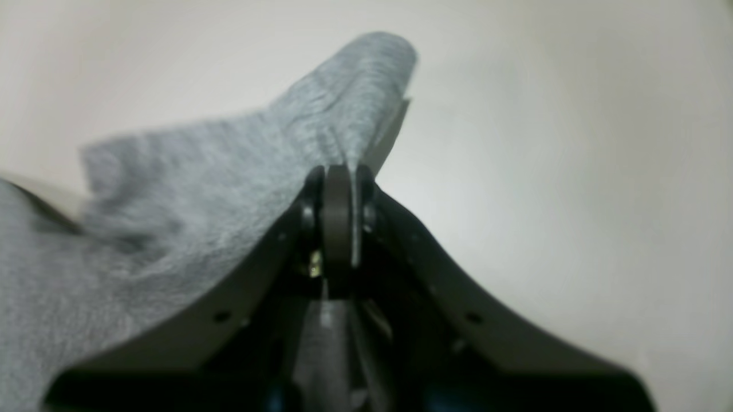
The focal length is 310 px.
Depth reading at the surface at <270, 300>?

~6.3 cm

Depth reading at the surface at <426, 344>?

~6.5 cm

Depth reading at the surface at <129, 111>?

~18.3 cm

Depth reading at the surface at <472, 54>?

~16.0 cm

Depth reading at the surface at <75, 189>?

~18.0 cm

